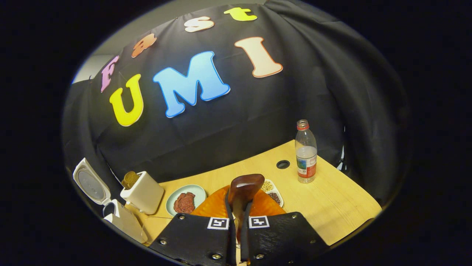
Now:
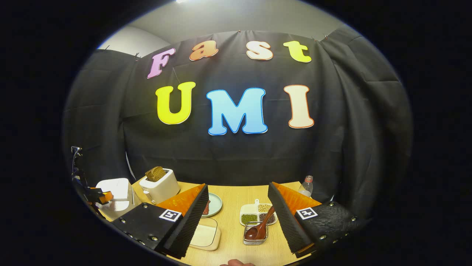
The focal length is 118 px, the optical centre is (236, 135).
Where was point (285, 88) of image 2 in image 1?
[236, 44]
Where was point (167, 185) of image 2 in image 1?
[145, 189]
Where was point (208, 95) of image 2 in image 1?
[154, 79]
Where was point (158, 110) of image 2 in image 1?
[116, 116]
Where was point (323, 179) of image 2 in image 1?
[323, 130]
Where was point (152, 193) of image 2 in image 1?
[133, 201]
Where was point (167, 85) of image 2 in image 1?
[117, 89]
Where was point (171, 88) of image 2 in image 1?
[120, 89]
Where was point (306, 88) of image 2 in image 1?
[260, 38]
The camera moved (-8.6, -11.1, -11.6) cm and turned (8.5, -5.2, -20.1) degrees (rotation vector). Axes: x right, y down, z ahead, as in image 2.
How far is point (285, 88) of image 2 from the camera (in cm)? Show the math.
In image 1: (236, 44)
Lens distortion: too large to triangulate
Depth by eye: about 60.7 cm
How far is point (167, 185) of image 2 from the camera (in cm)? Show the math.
In image 1: (145, 189)
Lens distortion: too large to triangulate
Depth by eye: about 45.8 cm
